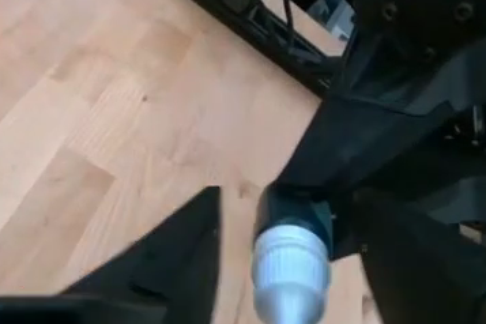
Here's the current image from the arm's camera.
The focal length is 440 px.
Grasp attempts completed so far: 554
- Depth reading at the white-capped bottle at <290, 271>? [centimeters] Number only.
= 8.9
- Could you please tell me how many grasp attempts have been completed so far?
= So far, 554 grasp attempts have been completed.
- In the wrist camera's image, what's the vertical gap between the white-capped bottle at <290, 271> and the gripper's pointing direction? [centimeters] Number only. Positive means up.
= -0.3
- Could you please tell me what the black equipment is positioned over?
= A light wooden surface
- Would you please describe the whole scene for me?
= A light wooden surface made of joined planks fills much of the view. Black mechanical parts extend in from the right and top, and dark gripper fingers appear near the bottom. Between the fingers is a dark object with a pale, ridged, tapering end.
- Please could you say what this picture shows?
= It shows a close view of black robotic equipment and a dark object with a pale ridged tip above a light wooden surface.
